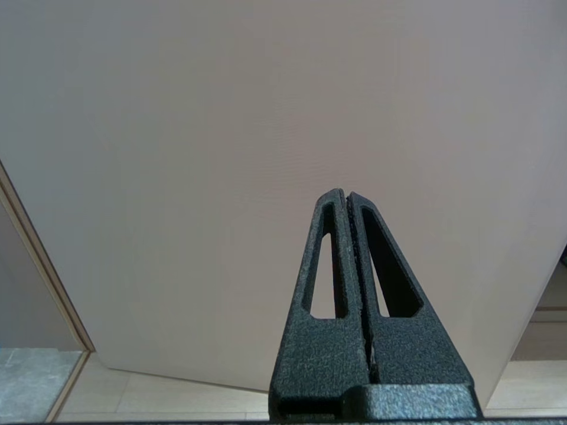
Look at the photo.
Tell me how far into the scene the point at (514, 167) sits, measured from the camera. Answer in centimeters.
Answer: 52
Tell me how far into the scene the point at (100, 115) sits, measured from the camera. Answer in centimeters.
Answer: 60
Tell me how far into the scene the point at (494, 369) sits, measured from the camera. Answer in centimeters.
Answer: 76
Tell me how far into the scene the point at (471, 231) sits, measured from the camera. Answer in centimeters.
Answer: 59
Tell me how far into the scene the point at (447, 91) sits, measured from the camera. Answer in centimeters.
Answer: 48
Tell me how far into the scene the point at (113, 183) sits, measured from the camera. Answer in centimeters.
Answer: 67
